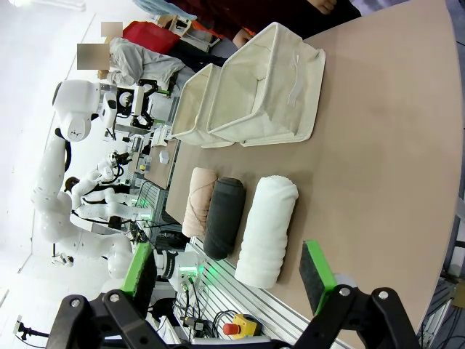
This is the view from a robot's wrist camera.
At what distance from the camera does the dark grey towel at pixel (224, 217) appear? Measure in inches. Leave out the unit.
24.9
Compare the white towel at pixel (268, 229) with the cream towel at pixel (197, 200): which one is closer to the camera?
white towel
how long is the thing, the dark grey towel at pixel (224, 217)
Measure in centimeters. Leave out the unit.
21.1
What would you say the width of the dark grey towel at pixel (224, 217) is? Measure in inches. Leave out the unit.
3.3
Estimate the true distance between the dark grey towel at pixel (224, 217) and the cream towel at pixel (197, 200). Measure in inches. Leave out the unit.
7.4
